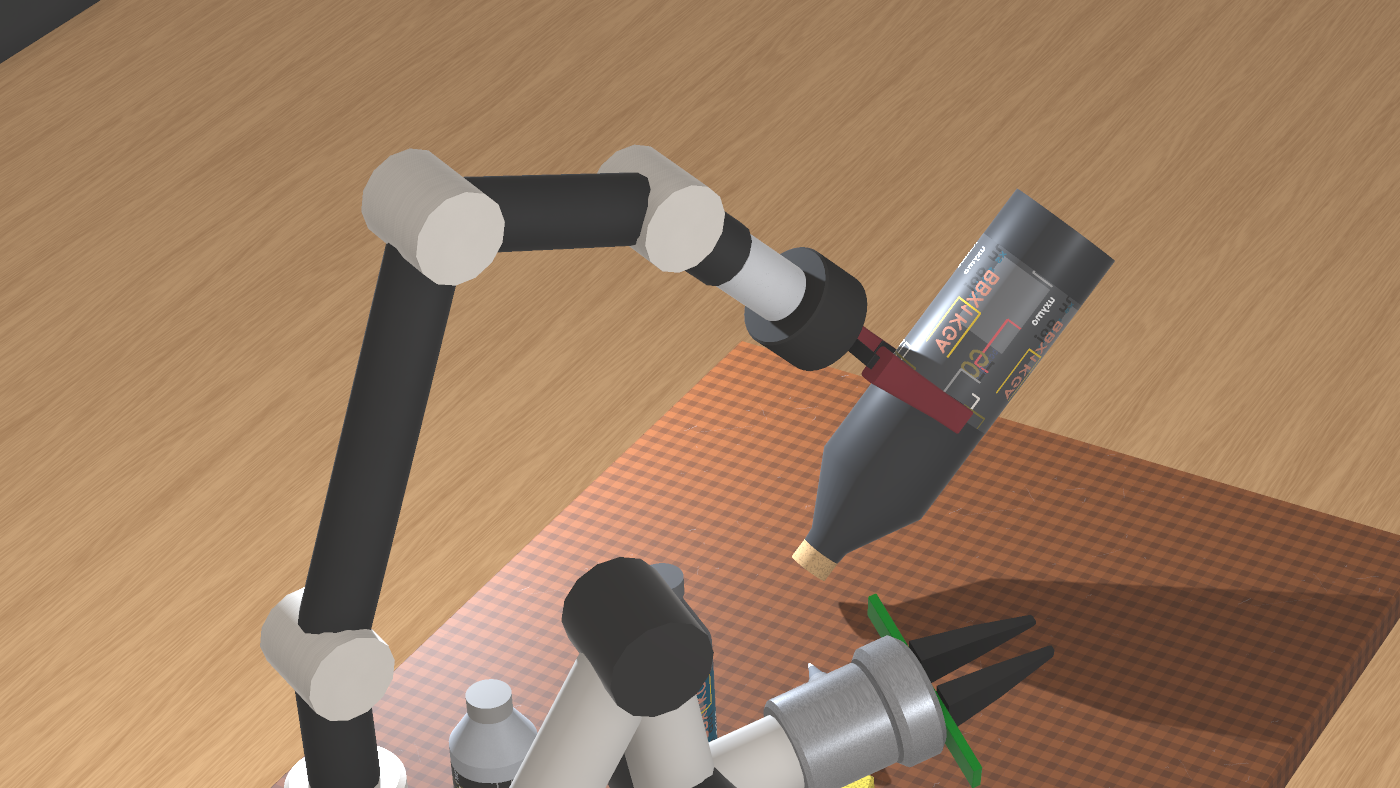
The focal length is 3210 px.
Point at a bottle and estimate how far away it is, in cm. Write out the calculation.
Location: (962, 360)
Edge pixels: (807, 569), (1066, 224)
Span in pixels = sqrt((1066 - 807)**2 + (569 - 224)**2) = 431 px
Actual span ~ 31.1 cm
Depth = focal length * actual span / span in pixels = 3210 * 31.1 / 431 = 231.6 cm
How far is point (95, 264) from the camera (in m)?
4.144
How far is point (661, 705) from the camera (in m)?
1.796
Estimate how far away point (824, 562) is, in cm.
232.3
